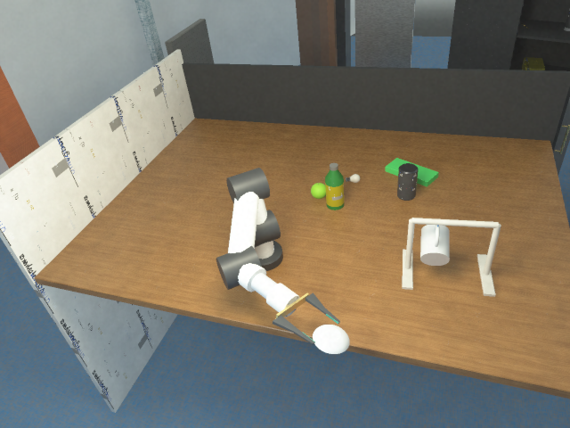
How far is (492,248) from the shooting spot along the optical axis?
125.1 cm

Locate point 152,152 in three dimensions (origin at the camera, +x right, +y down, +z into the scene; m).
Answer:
(-0.597, -0.279, 2.059)

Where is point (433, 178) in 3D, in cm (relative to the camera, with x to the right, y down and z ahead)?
(55.6, -13.2, 170.9)

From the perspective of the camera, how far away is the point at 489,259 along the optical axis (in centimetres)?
127.7

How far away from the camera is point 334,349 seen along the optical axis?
1.051 meters

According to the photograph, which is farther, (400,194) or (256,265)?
(400,194)

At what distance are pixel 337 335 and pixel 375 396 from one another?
106.0 cm

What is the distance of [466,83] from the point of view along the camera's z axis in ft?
5.995

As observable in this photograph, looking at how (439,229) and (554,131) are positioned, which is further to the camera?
(554,131)

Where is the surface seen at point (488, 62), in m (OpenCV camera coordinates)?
(1.168, -0.867, 2.618)

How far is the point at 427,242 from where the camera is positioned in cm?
128.1

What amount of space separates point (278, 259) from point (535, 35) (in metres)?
2.011

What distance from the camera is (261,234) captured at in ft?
4.458

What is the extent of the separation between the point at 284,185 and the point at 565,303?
101.0 cm

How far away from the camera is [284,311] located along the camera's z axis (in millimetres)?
1120

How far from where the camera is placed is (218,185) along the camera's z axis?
1844 mm

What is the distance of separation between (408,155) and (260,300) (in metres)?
0.932

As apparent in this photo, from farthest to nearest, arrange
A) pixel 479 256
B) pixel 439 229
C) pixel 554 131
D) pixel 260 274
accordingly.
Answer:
pixel 554 131
pixel 479 256
pixel 439 229
pixel 260 274

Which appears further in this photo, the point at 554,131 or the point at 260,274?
the point at 554,131

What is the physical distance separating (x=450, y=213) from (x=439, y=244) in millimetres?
344

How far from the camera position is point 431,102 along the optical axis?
6.303ft

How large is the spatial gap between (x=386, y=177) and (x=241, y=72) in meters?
0.862

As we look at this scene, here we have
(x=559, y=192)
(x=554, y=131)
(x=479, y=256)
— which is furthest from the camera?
(x=554, y=131)
